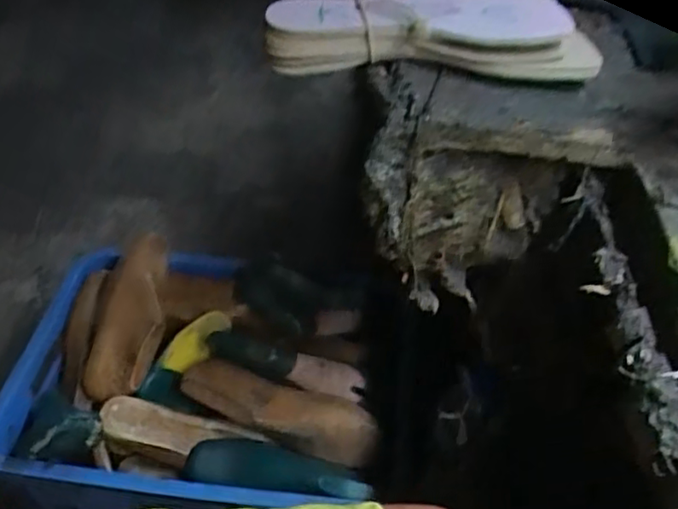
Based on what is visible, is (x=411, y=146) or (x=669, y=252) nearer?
(x=669, y=252)

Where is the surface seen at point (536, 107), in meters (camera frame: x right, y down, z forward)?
(0.146, -0.109, 0.473)

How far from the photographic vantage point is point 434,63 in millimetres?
486

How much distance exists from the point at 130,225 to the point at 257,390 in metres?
1.01

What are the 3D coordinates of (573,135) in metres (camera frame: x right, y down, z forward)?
(0.165, -0.084, 0.448)

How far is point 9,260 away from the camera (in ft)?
4.18

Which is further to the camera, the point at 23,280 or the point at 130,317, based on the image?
the point at 23,280

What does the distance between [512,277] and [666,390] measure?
0.708 feet

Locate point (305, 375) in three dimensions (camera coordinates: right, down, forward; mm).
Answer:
(-42, 153, 799)

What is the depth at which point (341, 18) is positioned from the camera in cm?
50.6

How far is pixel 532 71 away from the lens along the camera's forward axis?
479 millimetres

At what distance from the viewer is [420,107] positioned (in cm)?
44.9

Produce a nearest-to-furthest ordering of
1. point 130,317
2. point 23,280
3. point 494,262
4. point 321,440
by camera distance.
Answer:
point 494,262, point 321,440, point 130,317, point 23,280

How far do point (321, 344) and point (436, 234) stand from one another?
1.285 feet

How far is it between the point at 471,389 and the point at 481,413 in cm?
2.7

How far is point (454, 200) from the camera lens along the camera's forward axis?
489 mm

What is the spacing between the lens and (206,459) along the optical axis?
764 millimetres

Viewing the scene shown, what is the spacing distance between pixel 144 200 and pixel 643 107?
1.30 metres

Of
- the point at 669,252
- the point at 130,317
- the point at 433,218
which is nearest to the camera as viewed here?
the point at 669,252

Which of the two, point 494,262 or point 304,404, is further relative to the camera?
point 304,404

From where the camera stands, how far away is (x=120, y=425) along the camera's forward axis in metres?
0.76

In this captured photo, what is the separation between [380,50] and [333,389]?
46.8cm

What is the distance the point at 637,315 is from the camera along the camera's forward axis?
15.44 inches
